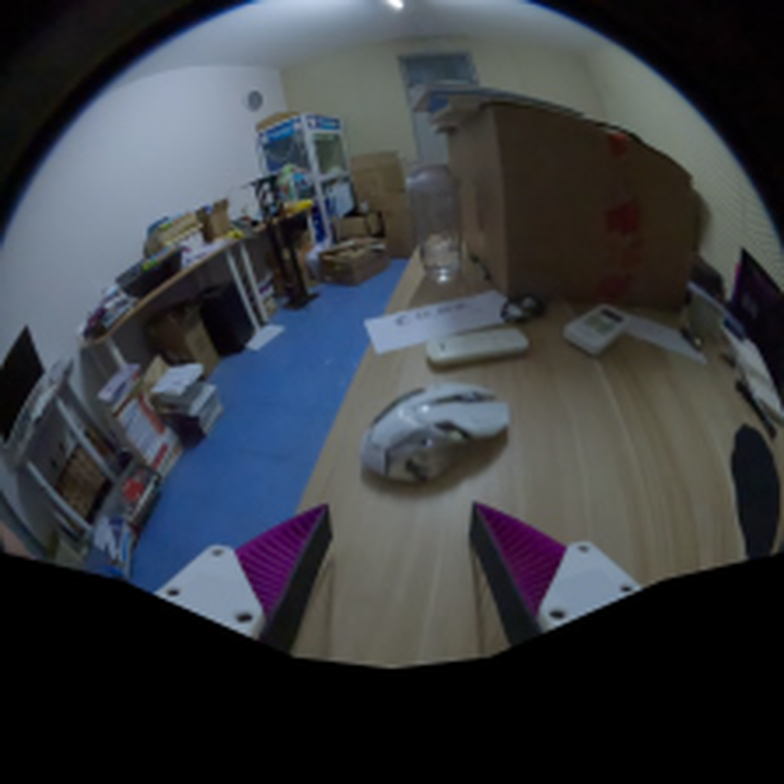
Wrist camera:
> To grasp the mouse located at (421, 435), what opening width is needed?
7 cm or so.
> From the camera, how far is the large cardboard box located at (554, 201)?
31 cm.
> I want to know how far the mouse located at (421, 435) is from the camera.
I'd say 22 cm.
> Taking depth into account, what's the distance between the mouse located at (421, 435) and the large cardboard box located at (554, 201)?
36 cm
